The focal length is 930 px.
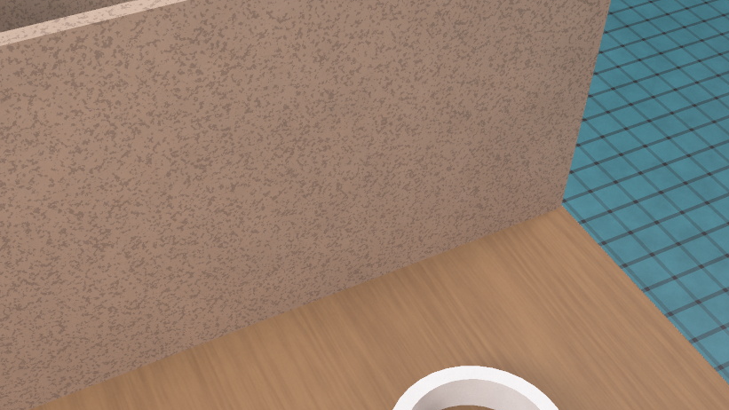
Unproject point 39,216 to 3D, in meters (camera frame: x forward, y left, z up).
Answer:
(0.412, 0.145, -0.005)

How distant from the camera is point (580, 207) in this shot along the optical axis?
164.7 centimetres

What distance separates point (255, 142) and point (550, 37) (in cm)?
17.2

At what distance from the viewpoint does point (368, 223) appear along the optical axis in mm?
527

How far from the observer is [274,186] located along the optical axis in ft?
1.55

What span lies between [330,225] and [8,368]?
182mm

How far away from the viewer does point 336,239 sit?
523mm

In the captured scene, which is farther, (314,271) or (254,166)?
(314,271)

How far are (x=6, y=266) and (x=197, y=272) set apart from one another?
3.90 inches

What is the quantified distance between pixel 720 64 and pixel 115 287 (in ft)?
5.82

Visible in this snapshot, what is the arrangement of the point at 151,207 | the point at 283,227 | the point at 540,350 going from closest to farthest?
1. the point at 151,207
2. the point at 283,227
3. the point at 540,350

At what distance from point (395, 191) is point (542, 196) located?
0.397 feet

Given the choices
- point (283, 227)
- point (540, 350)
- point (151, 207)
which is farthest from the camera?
point (540, 350)

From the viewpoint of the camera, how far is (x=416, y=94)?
478mm

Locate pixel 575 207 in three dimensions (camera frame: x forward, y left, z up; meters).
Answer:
(1.646, -0.374, -0.004)

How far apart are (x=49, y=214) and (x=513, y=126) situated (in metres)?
0.26

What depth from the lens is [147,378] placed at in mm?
508

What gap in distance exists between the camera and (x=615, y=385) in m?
0.51

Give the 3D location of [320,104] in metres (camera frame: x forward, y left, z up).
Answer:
(0.450, 0.021, 0.049)

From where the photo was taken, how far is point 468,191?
1.813 feet

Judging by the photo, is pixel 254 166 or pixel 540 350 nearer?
pixel 254 166

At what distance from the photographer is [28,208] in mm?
407
